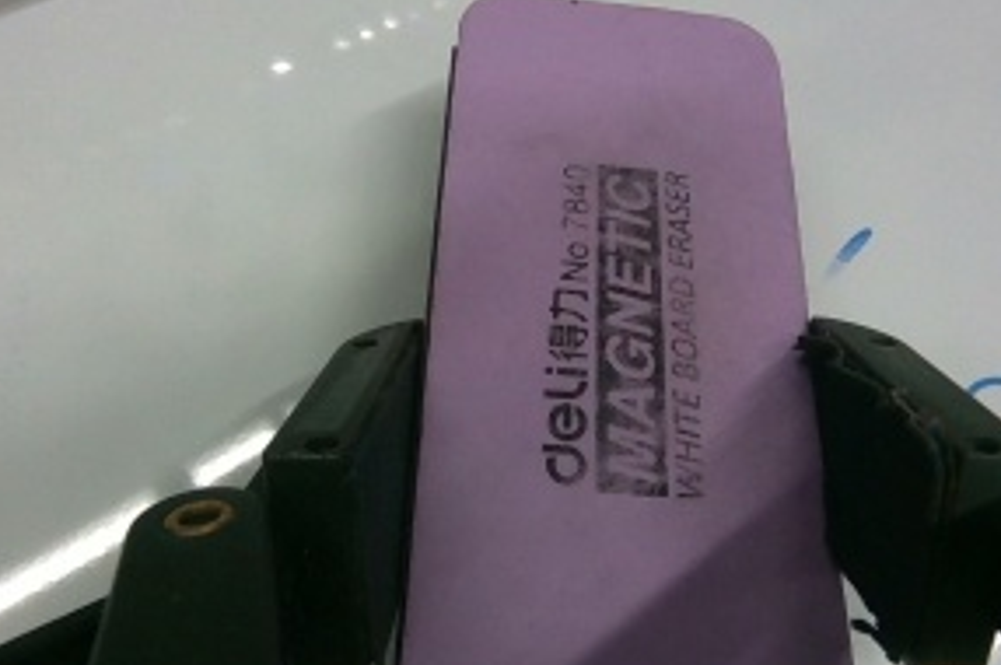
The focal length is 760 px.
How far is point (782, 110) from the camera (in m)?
0.106
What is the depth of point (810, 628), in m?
0.080
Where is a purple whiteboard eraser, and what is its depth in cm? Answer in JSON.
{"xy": [628, 621], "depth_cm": 7.8}
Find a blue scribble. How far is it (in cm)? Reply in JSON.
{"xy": [992, 379], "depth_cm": 13.4}
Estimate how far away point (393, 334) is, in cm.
9.2
